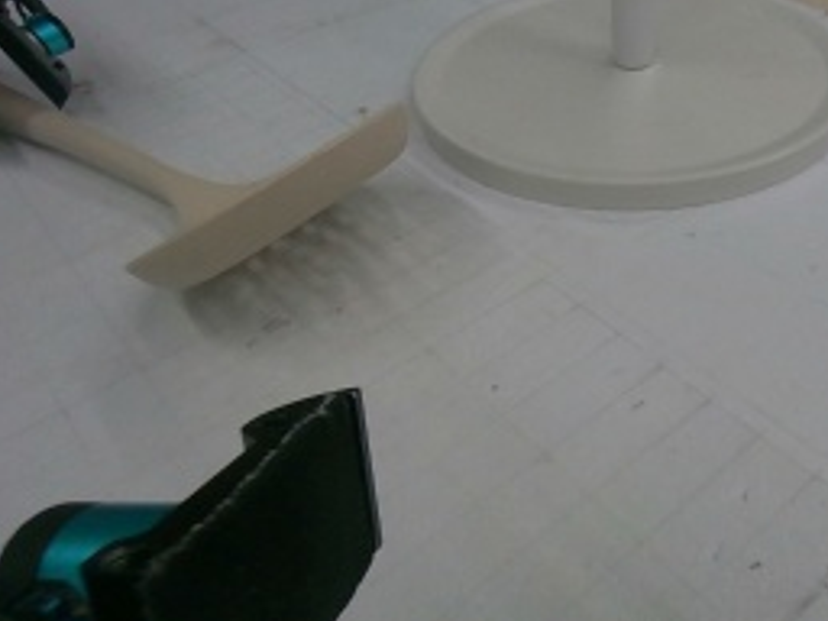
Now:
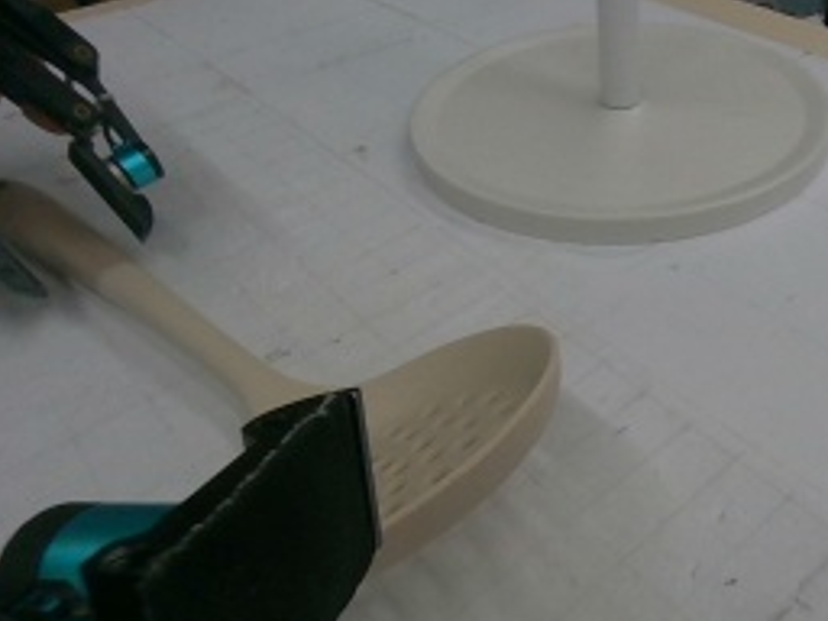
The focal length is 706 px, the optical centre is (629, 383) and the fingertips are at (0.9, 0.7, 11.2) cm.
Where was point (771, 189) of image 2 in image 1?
[793, 154]
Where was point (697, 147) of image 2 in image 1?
[714, 109]
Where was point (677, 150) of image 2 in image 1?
[694, 113]
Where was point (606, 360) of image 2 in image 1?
[621, 332]
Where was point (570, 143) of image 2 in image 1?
[581, 105]
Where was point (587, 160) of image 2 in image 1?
[598, 122]
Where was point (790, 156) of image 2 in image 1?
[813, 120]
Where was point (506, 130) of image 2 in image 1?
[513, 91]
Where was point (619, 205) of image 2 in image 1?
[633, 169]
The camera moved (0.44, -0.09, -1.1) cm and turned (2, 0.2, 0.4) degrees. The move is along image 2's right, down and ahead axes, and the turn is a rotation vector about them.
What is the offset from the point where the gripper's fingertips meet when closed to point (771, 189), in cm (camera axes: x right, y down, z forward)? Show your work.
Same point in image 1: (793, 154)
Lens distortion: small, but the parallax is too slight for a reliable depth
Estimated depth ~ 29.5 cm
Right of the camera = (x - centre x) * depth / focal length = (771 - 629) * 29.5 / 706 = 5.9 cm
Down from the camera = (y - centre y) * depth / focal length = (189 - 383) * 29.5 / 706 = -8.1 cm
From the fingertips = (right, down, depth) - fingertips = (5.9, -8.1, 29.5) - (0.9, 0.7, 11.2) = (5.0, -8.8, 18.3) cm
If I closed now, would that point be between the fingertips? no
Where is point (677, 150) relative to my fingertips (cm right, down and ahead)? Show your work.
Same point in image 1: (694, 113)
Lens distortion: small, but the parallax is too slight for a reliable depth
Estimated depth ~ 31.6 cm
Right of the camera = (x - centre x) * depth / focal length = (677 - 629) * 31.6 / 706 = 2.1 cm
Down from the camera = (y - centre y) * depth / focal length = (150 - 383) * 31.6 / 706 = -10.4 cm
From the fingertips = (right, down, depth) - fingertips = (2.1, -10.4, 31.6) - (0.9, 0.7, 11.2) = (1.2, -11.1, 20.4) cm
If I closed now, would that point be between the fingertips? no
